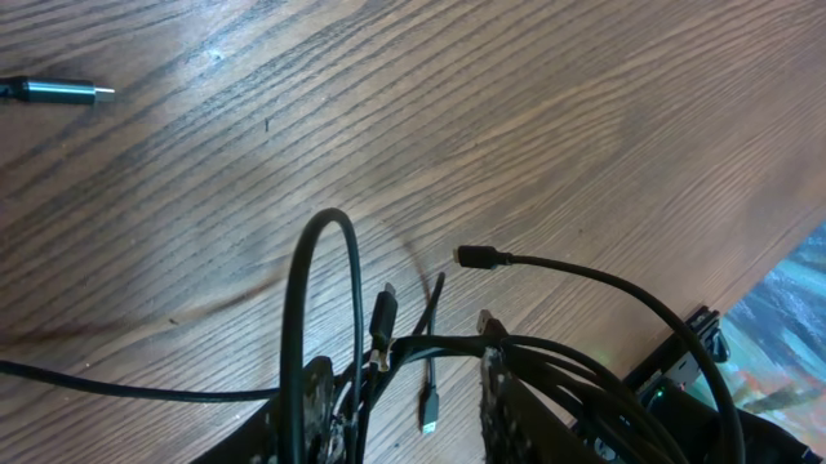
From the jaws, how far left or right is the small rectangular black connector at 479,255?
1.9 inches to the right
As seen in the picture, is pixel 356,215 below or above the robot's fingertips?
above
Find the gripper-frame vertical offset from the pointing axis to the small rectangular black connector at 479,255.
3.2 inches down
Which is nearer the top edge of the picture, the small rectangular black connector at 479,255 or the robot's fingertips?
the small rectangular black connector at 479,255
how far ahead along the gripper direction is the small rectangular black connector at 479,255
approximately 8.0 inches
